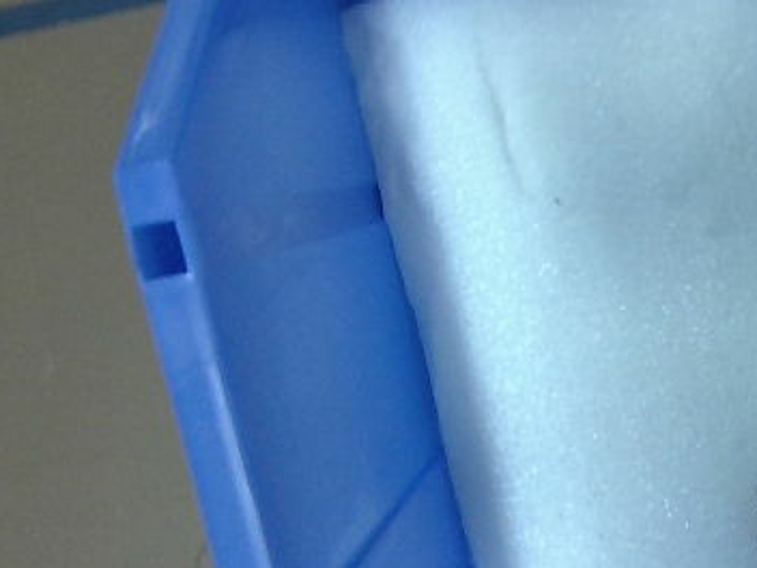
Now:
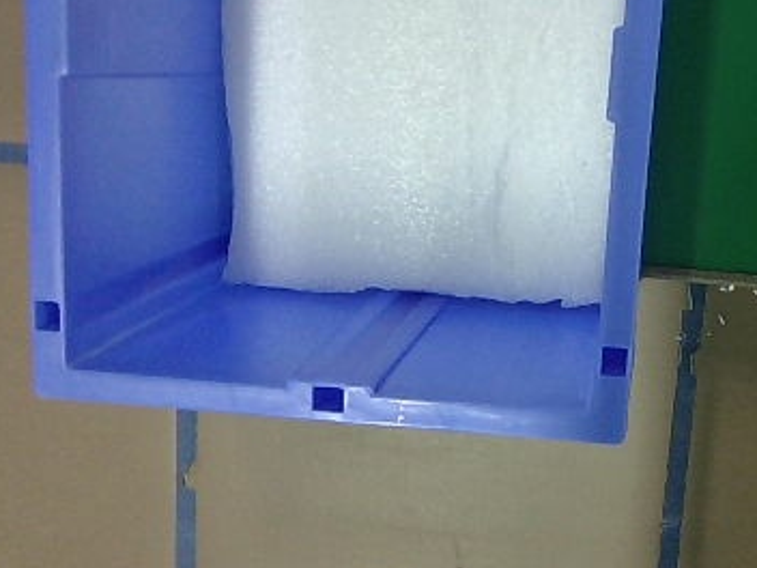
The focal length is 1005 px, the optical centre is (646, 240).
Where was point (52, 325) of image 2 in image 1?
out of view
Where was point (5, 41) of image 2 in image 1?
[168, 560]
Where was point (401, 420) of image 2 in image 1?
out of view
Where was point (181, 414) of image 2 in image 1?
out of view
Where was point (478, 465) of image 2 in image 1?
out of view
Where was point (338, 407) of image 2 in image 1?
out of view
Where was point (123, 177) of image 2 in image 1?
out of view
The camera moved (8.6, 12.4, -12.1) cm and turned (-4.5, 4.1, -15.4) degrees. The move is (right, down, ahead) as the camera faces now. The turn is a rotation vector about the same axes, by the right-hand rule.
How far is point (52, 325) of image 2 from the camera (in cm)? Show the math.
Match in image 1: out of view, so can't triangulate
Depth by eye ≈ 34.2 cm
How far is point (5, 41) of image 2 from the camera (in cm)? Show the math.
Match in image 1: (168, 560)
Lens distortion: small
Without the rotation = (168, 560) rotated by (4.5, -4.1, 15.4) degrees = (26, 337)
Parallax in y = 337 − 41 = 296 px
Pixels from centre = 337 − 240 = 97 px
Depth = (focal length × move down − pixels from centre × move ahead) ÷ parallax = (1005 × 12.4 − 97 × (-12.1)) ÷ 296 = (12462 − (-1173.7)) ÷ 296 = 13635.7 ÷ 296 = 46.1 cm
